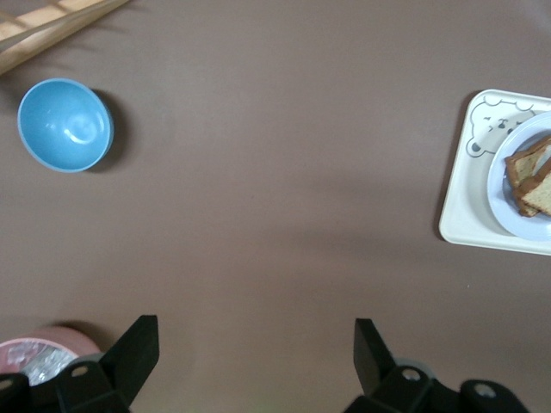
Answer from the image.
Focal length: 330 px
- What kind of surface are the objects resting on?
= A smooth, plain brownish surface
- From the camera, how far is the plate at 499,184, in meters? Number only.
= 0.564
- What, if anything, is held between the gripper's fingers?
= Nothing
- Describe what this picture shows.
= Seen from above, a blue bowl, a white tray with a plate of bread slices, a partly visible pink container and part of a wooden object sit on a brownish surface, with two black gripper fingers at the bottom edge.
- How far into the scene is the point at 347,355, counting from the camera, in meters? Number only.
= 0.649
